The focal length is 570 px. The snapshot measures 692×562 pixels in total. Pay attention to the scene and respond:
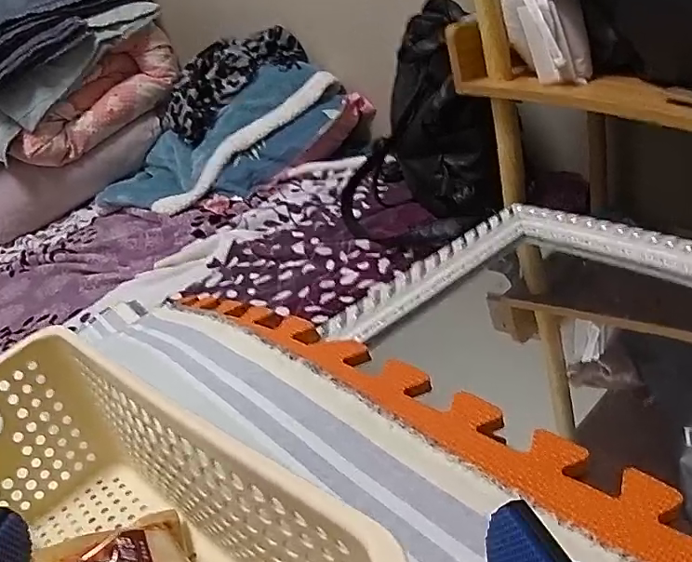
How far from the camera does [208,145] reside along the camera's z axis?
114.6cm

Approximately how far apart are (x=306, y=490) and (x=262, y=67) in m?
1.20

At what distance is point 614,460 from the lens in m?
0.27

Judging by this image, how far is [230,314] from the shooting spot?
0.52 m

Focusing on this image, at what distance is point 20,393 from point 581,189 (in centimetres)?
78.9

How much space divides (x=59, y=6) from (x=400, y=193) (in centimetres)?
92.1

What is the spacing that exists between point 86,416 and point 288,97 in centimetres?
98.1

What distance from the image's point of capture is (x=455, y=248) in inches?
20.65

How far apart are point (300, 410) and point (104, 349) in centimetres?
29.5

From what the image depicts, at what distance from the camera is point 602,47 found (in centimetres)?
51.8

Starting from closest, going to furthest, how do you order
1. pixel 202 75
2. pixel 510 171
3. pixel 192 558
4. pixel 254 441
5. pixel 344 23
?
pixel 192 558
pixel 254 441
pixel 510 171
pixel 344 23
pixel 202 75

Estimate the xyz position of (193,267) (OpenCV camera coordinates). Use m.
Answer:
(-0.229, -0.022, 0.849)

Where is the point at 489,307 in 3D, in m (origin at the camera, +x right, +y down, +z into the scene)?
(0.113, 0.019, 0.441)

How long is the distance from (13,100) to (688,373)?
1.35 m

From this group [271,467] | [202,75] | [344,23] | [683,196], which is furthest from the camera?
[202,75]

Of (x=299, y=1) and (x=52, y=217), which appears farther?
(x=52, y=217)

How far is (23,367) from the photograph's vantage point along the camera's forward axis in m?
0.30

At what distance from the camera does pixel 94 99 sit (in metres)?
1.24

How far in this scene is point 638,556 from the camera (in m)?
0.21

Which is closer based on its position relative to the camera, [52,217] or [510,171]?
[510,171]

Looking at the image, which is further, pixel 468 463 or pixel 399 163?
pixel 399 163

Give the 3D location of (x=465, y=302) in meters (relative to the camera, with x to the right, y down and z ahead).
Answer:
(0.097, 0.016, 0.456)

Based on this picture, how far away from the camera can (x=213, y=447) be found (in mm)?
189
